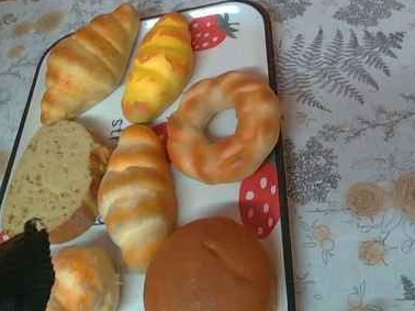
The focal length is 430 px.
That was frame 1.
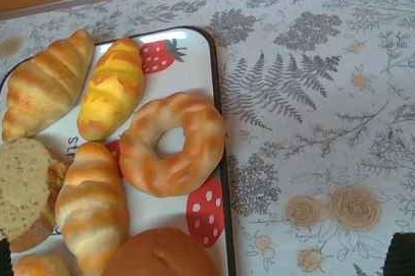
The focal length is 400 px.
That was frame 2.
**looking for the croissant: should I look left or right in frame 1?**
Left.

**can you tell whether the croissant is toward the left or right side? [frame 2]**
Left.

